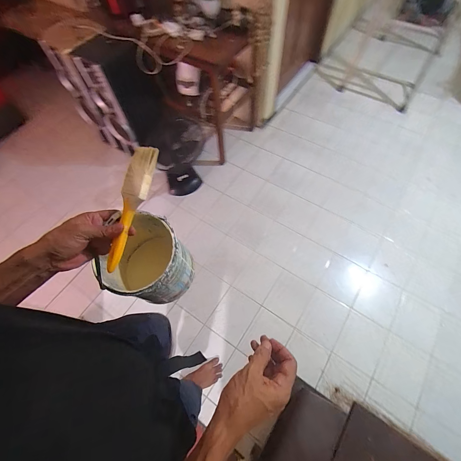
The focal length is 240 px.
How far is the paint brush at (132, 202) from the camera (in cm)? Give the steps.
Opposite edges: (147, 146), (113, 271)
Physical size across the view ≈ 20.8 cm
Apparent size = √((147 − 113)² + (271 − 146)²) = 130 px
Depth = focal length × physical size / apparent size = 240 × 20.8 / 130 = 38.4 cm
